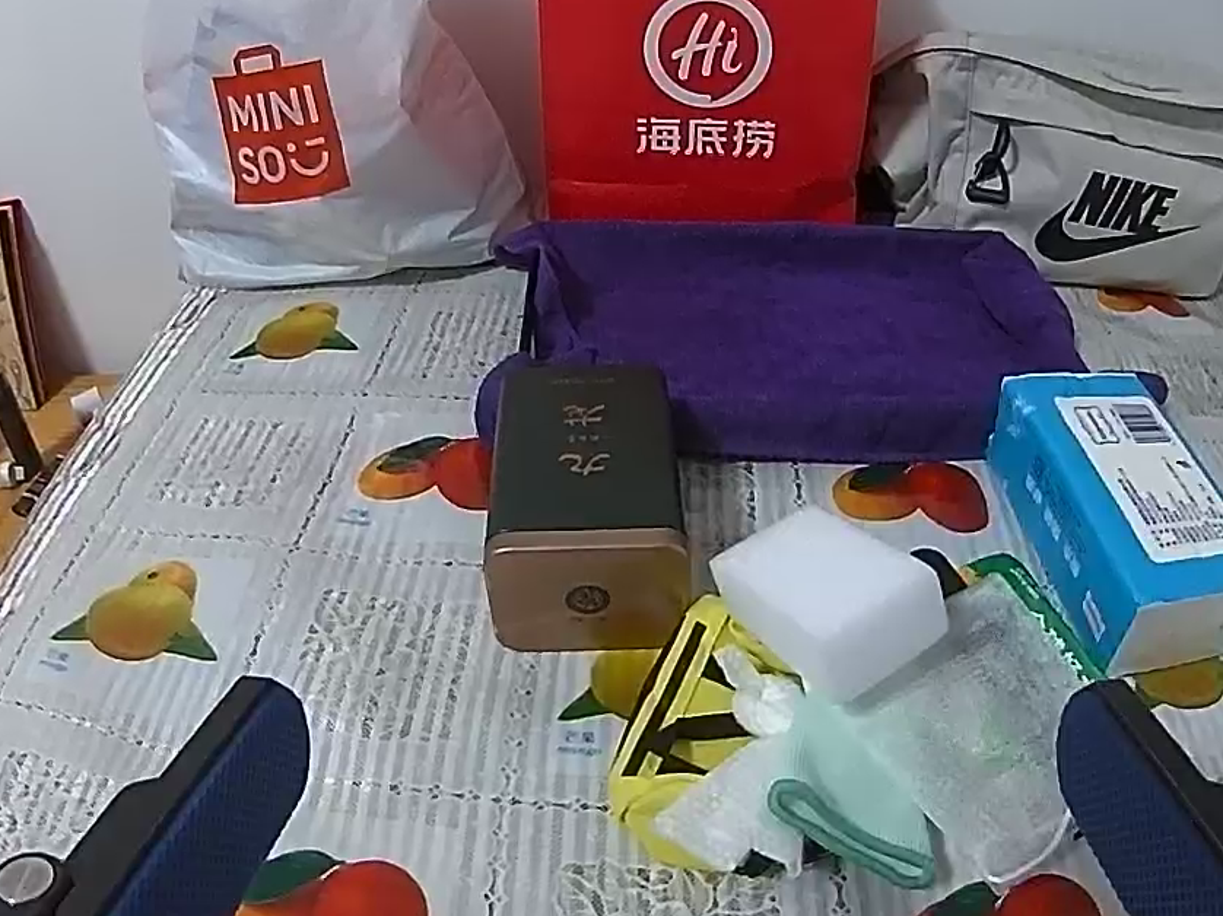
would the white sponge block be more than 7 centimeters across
Nope
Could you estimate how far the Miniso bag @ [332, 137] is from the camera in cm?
Roughly 50.4 centimeters.
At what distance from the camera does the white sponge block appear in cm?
I'd say 28.9 centimeters.
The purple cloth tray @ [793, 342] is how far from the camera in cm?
Close to 56.2 centimeters.
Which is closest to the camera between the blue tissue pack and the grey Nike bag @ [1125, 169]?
the blue tissue pack
